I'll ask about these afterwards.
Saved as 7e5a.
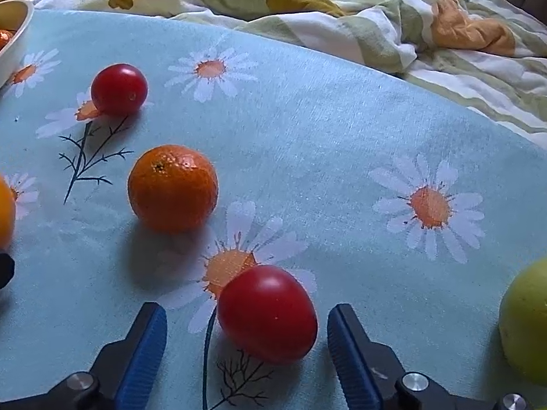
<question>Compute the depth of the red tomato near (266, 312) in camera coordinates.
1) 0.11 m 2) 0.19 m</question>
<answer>1) 0.11 m</answer>
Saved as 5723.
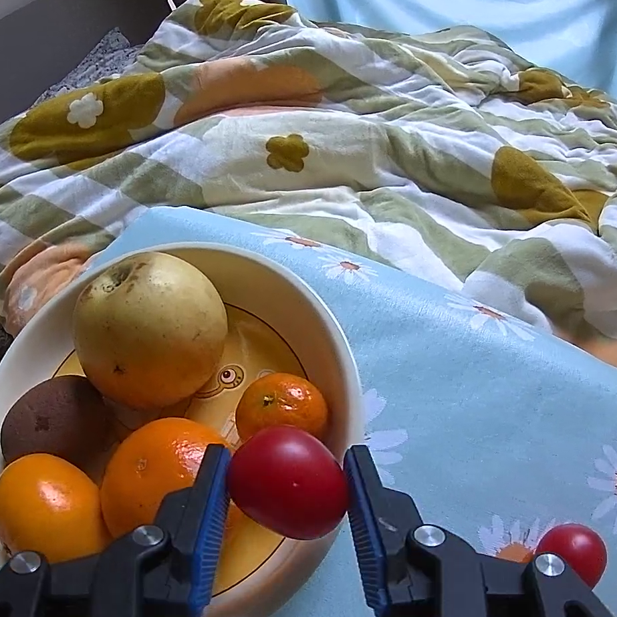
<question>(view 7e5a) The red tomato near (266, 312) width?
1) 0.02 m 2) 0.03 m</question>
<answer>2) 0.03 m</answer>
